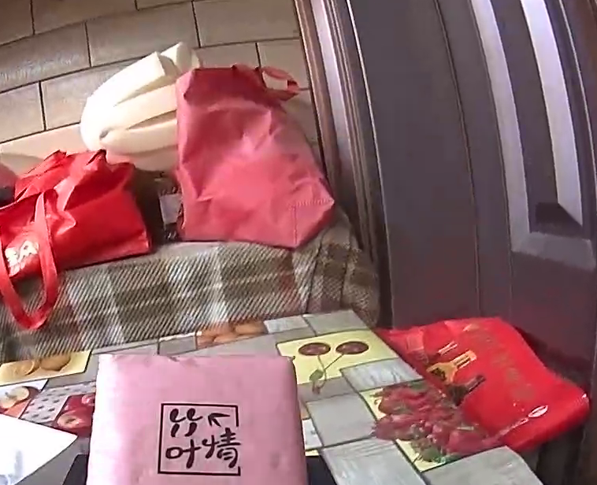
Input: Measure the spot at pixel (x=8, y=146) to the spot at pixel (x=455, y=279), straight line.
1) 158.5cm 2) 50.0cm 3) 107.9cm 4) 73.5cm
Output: 3
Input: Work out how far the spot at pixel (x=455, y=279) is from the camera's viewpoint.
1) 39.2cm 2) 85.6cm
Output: 2
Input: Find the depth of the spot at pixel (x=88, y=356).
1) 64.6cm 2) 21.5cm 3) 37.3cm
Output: 1
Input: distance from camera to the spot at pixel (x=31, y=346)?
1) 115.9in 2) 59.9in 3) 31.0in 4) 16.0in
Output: 3
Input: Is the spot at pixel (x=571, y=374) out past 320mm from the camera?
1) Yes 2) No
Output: 1
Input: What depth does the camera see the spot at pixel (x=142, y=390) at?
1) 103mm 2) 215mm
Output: 1
